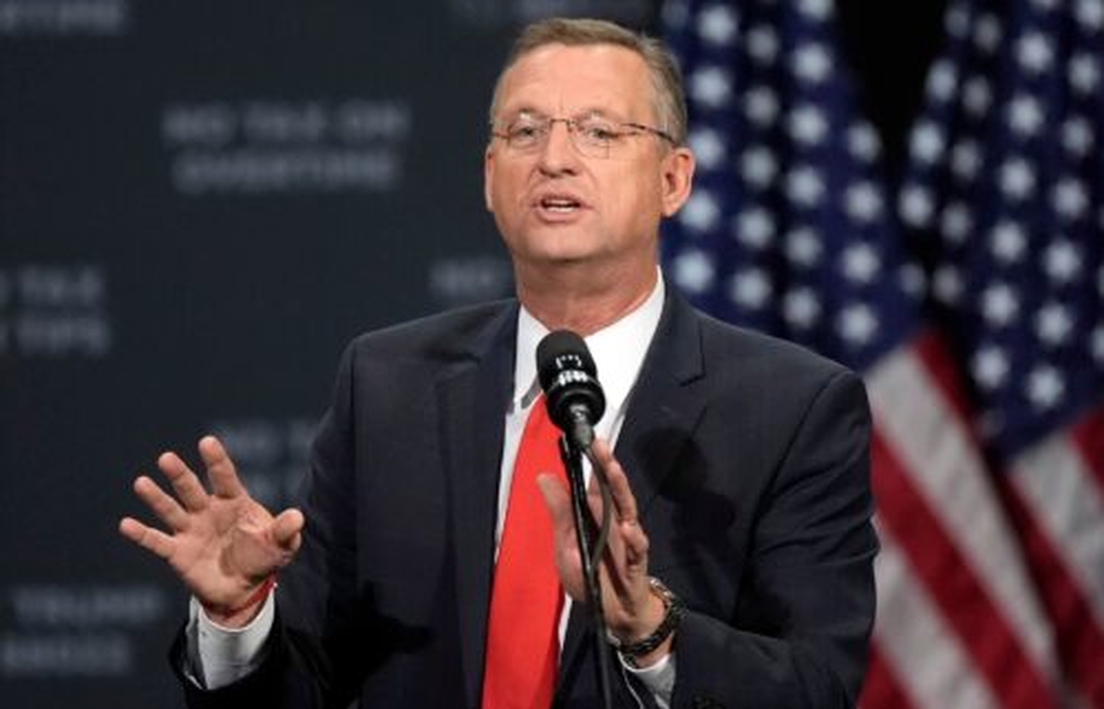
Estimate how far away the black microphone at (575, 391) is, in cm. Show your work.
Edge pixels: (552, 331), (589, 448)
Real size across the line of sight ≈ 9.1 cm
Size in pixels = √((589 − 552)² + (448 − 331)²) = 123 px
Focal length ≈ 8300 px
Distance = focal length × real size ÷ size in pixels = 8300 × 9.1 ÷ 123 = 614.1 cm
